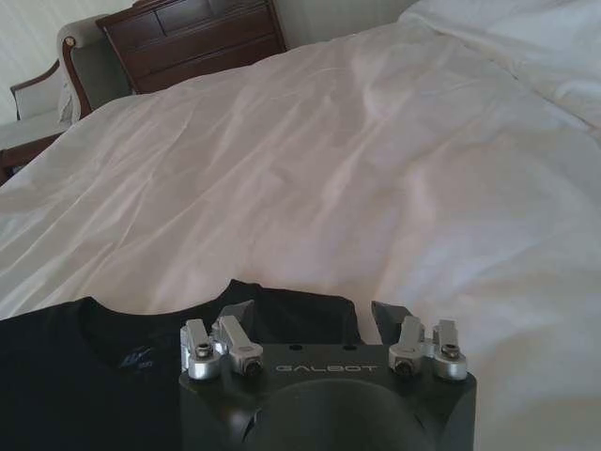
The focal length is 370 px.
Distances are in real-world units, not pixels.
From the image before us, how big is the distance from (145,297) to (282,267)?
152mm

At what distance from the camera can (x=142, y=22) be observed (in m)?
2.402

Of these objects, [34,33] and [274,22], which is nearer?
[274,22]

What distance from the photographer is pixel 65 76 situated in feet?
7.814

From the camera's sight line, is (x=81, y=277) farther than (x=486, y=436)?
Yes

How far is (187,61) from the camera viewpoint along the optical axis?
2545 millimetres

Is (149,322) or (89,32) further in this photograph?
(89,32)

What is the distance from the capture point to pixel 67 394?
0.301 m

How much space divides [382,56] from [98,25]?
2.423m

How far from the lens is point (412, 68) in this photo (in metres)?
0.665

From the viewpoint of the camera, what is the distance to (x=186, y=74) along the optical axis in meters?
2.580

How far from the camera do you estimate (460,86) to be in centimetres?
55.2

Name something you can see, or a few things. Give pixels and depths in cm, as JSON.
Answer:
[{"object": "T-shirt", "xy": [93, 375], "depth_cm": 31.2}]

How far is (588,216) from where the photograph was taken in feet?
1.010

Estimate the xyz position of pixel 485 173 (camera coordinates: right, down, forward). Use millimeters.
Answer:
(200, -58, 386)

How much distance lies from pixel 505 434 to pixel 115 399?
275 millimetres

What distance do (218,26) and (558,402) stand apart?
271.8 centimetres

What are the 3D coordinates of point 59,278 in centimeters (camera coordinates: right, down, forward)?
(-29.3, 6.2, 45.3)
